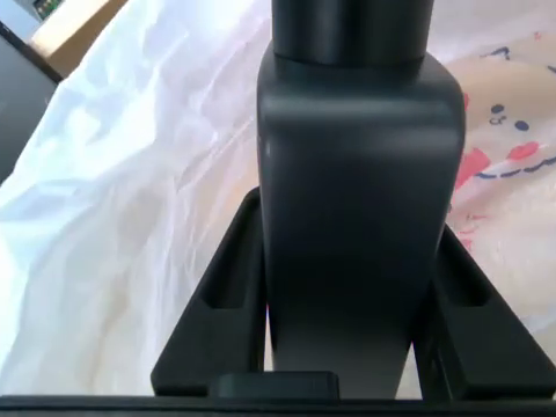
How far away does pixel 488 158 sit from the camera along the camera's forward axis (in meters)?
0.20

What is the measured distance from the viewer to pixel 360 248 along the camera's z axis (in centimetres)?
7.4

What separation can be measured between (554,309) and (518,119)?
0.340ft

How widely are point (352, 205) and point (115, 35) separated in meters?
0.10

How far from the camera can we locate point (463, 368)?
2.60 inches

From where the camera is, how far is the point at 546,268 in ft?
0.54

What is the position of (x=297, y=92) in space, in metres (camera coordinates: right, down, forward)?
(0.003, -0.019, 0.062)

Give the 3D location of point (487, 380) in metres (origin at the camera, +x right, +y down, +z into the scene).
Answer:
(0.037, 0.030, 0.064)

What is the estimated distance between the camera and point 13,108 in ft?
1.14

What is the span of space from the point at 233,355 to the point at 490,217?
167mm

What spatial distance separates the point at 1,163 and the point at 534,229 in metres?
0.44

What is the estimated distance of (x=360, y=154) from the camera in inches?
2.44

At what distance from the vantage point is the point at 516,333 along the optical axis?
0.07 m

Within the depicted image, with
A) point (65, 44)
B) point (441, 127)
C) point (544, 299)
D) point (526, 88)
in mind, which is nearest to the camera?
point (441, 127)

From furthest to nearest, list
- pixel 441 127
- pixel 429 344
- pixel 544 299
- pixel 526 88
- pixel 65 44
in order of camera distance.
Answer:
pixel 65 44
pixel 526 88
pixel 544 299
pixel 429 344
pixel 441 127

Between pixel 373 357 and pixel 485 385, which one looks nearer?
pixel 485 385

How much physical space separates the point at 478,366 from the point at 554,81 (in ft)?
0.61

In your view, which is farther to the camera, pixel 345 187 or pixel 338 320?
pixel 338 320

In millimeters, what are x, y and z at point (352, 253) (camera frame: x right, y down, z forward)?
(15, 9, 75)

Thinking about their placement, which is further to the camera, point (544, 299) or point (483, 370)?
point (544, 299)

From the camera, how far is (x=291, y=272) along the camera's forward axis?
79 millimetres

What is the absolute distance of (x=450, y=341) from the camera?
73 mm
